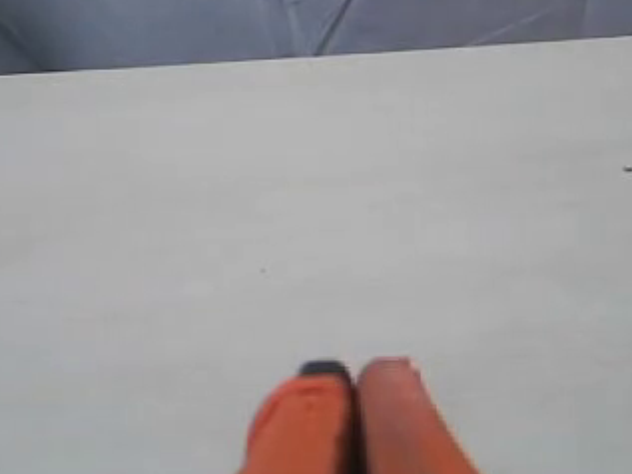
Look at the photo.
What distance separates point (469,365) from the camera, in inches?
16.3in or so.

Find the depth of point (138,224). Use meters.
Somewhere near 0.507m.

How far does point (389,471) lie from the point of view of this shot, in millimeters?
Around 91mm.

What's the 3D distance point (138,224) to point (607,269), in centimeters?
Somewhere around 23.5cm.

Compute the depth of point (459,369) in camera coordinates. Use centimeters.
Maybe 41.1cm.

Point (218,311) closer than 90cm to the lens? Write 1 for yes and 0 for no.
1

